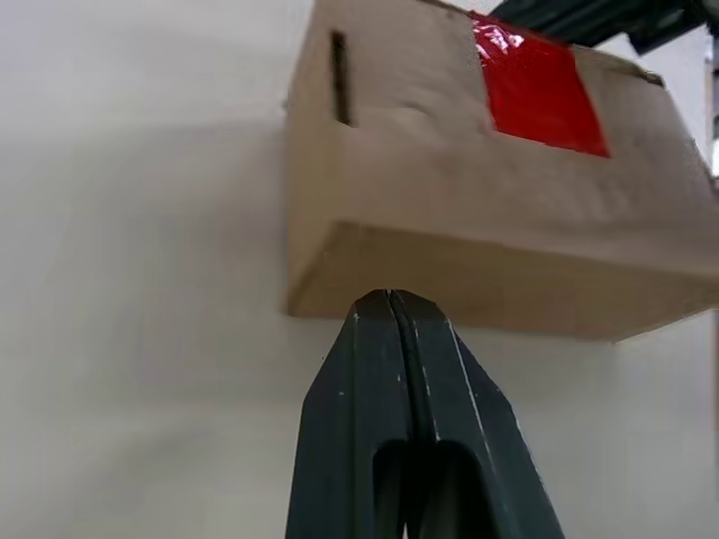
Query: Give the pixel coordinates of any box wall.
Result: (x=494, y=258)
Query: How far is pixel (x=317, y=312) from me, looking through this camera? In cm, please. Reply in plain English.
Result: About 13.6 cm.
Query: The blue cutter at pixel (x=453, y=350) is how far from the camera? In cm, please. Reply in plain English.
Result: There isn't a blue cutter in this view.
